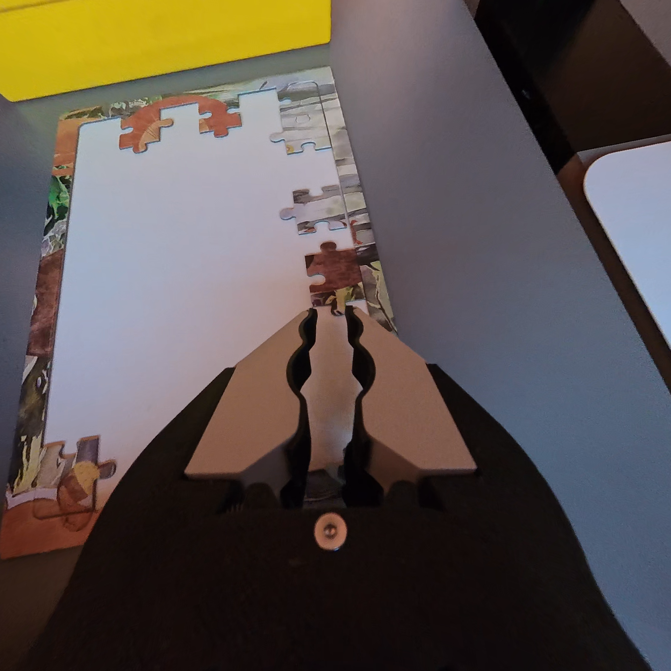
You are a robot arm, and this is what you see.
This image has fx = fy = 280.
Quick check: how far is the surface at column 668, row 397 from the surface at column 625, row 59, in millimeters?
251 millimeters
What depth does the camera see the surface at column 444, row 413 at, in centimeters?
7.8 centimeters
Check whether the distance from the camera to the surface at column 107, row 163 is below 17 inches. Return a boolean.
true
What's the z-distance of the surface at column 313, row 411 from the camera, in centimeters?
15.0 centimeters
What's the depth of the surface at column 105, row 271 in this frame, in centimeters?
18.0 centimeters
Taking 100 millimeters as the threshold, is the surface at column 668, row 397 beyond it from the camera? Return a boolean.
true
